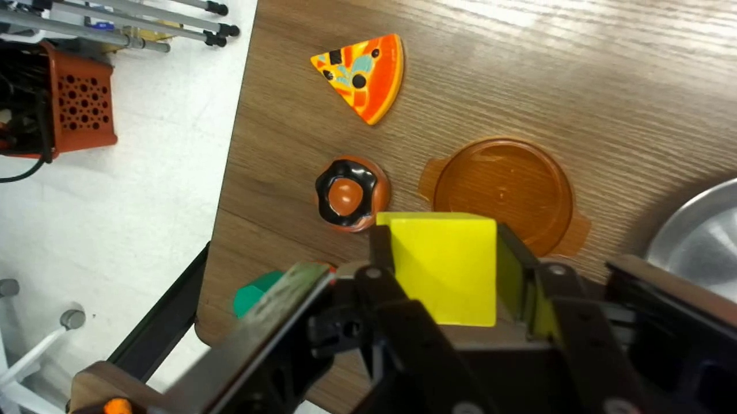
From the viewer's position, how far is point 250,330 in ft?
0.326

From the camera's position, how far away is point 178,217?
1281 mm

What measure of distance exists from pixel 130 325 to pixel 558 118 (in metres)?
1.556

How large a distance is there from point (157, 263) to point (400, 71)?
1282mm

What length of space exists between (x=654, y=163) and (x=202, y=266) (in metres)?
0.382

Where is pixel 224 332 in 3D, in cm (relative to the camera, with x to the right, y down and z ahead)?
(-14.0, 12.3, 41.3)

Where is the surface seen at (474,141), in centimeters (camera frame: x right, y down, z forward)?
(7.6, -4.6, 29.9)

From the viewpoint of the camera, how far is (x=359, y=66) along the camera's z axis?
30.4 cm

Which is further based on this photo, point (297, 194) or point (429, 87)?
point (297, 194)

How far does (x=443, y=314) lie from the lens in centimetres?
15.8

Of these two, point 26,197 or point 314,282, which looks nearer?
point 314,282

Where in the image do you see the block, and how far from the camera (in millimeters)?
(445,272), 158 millimeters

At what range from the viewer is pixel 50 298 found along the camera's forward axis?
5.044ft

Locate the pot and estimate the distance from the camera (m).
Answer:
(504, 187), 0.295 m

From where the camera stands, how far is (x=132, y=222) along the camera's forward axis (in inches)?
53.01

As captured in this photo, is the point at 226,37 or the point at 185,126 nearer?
the point at 226,37

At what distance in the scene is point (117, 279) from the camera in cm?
141.1

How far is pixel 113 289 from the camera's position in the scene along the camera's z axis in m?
1.426

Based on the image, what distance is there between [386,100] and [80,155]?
1424 millimetres
